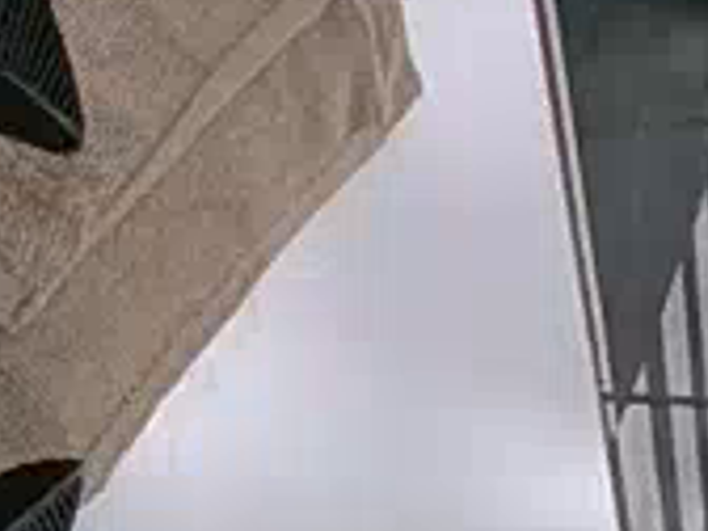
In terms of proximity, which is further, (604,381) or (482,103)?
(604,381)

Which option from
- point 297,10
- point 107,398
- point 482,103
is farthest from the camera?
point 482,103

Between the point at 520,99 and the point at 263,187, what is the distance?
266 mm

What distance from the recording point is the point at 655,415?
4.400 m

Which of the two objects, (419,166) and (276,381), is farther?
(419,166)

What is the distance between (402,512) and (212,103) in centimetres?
22.8

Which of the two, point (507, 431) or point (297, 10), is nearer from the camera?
point (297, 10)

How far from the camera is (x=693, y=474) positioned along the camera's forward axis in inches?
203.11

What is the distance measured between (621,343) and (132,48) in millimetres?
3863

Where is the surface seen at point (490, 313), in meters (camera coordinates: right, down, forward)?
(0.075, 0.027, 0.495)

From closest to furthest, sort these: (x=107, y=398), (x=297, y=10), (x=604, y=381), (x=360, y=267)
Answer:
(x=107, y=398) → (x=297, y=10) → (x=360, y=267) → (x=604, y=381)

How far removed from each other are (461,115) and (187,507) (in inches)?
9.69

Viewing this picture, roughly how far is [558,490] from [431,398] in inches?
7.83

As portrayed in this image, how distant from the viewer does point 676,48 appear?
4.738 metres

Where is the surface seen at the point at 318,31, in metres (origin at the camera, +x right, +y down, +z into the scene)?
(-0.012, -0.081, 0.320)

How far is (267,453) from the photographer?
334mm

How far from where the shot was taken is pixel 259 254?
0.296m

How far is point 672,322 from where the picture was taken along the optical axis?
4.706m

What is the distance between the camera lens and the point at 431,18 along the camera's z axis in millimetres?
429

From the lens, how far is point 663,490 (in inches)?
178.16

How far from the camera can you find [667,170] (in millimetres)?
4642

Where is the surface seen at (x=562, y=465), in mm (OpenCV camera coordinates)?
(139, 133, 593)

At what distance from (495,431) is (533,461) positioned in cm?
6.4
